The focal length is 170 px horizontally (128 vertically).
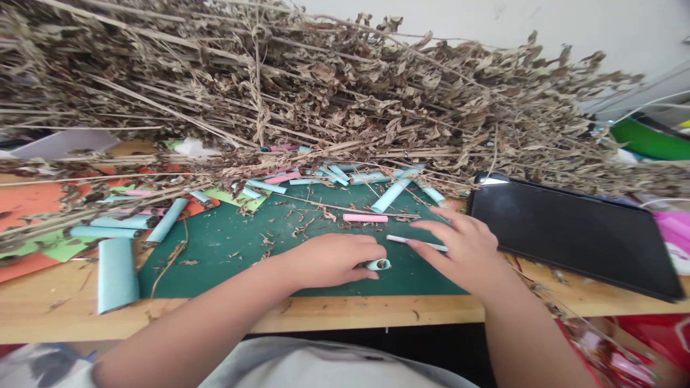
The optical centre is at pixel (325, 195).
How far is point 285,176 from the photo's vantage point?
0.317 m

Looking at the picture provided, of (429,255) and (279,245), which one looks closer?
(429,255)

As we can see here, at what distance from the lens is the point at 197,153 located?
1.058ft

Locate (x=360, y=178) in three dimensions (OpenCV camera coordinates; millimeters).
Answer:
(64, -41, 313)

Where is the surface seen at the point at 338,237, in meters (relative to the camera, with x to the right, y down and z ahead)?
(0.015, 0.064, 0.197)

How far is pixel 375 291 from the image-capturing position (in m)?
0.224

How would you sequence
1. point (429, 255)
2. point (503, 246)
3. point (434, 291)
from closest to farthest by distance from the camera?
point (429, 255) < point (434, 291) < point (503, 246)

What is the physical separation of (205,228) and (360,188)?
0.889 ft

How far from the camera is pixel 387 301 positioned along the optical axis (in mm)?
220

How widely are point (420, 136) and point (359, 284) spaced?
0.318 m

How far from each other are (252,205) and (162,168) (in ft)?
0.574

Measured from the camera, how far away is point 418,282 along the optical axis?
9.20 inches

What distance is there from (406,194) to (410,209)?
0.039 meters

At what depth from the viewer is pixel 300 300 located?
8.37 inches

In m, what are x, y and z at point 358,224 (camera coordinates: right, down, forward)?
(0.053, 0.060, 0.277)

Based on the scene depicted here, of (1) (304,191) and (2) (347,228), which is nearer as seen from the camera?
(2) (347,228)

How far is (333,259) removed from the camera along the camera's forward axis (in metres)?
0.170

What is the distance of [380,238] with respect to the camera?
268mm

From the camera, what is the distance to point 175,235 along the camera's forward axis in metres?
0.249

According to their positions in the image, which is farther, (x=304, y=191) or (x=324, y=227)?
(x=304, y=191)

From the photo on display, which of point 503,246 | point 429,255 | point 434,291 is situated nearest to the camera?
point 429,255

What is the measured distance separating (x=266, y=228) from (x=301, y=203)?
0.254ft

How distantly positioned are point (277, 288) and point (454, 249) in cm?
19.1
